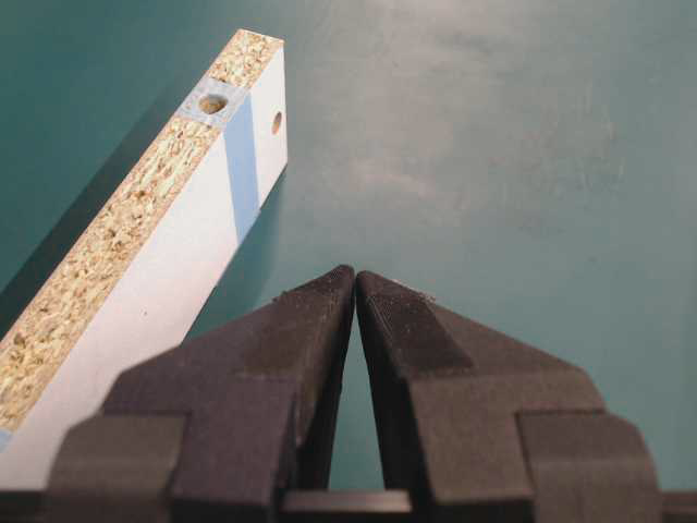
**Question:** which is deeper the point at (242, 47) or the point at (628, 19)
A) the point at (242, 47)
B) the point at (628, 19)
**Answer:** B

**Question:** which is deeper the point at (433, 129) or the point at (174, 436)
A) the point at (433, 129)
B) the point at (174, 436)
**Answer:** A

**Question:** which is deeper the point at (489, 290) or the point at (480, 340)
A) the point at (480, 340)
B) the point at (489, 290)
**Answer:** B

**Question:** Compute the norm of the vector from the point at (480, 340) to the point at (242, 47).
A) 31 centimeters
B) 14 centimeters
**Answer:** B

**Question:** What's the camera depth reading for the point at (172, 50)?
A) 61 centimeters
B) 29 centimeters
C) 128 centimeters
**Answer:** B

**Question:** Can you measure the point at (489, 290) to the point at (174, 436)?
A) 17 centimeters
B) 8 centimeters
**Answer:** A

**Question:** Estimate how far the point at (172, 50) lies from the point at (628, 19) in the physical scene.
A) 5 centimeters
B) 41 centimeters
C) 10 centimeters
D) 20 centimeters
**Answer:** D

